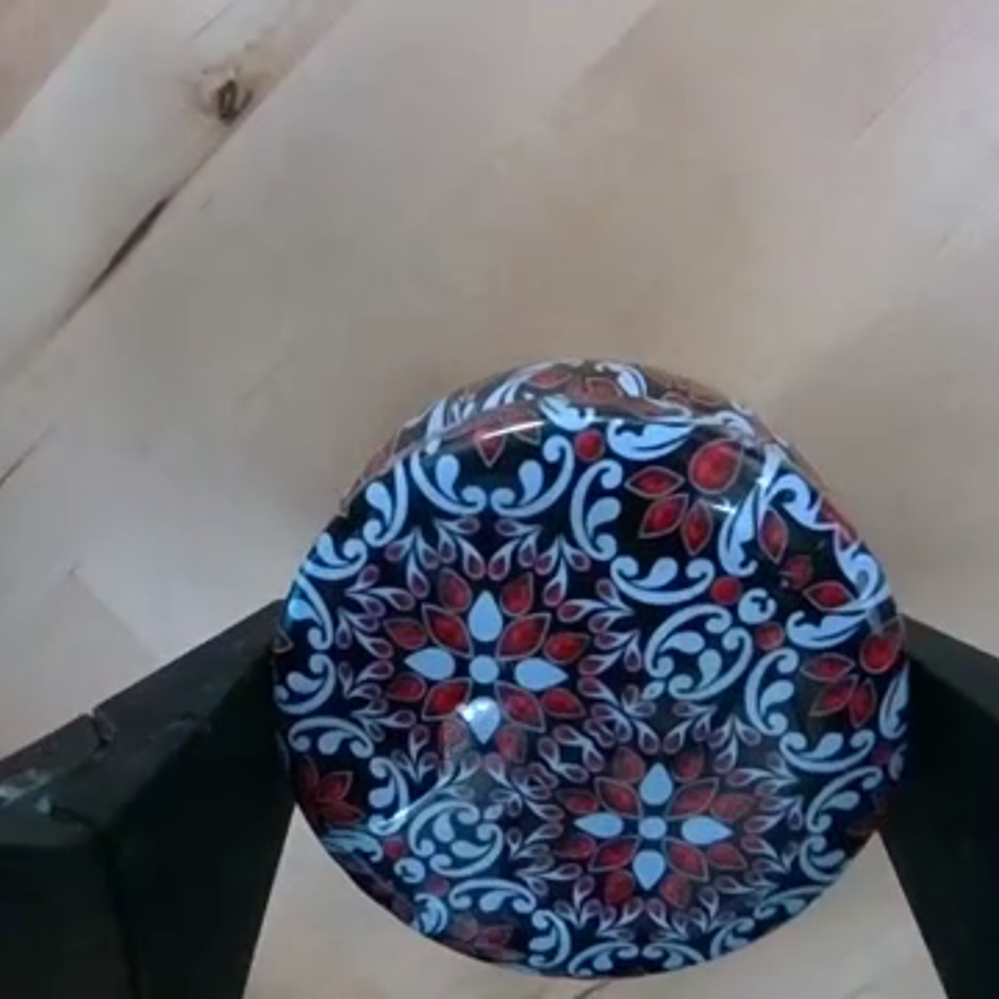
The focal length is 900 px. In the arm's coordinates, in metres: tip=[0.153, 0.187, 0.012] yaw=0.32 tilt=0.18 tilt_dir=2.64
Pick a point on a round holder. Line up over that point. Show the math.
Round holder: at (589, 675)
Spot straight below the gripper: (577, 666)
Offset right in the image ≈ 0.002 m
Offset up in the image ≈ 0.009 m
Image right, in the arm's axes = (cos(yaw), sin(yaw)) = (cos(0.32), sin(0.32)) = (0.949, 0.315)
Image up, in the arm's axes = (-sin(yaw), cos(yaw)) = (-0.315, 0.949)
Move = offset right × image right + offset up × image up = 0.002 × (0.949, 0.315) + 0.009 × (-0.315, 0.949) = (-0.001, 0.009) m
New position = tip + move = (0.153, 0.187) + (-0.001, 0.009) = (0.152, 0.196) m
Distance to move = √((-0.001)² + 0.009²) = 0.009 m
Lined up to begin with (within 0.02 m)? 0.009 < 0.02, so yes
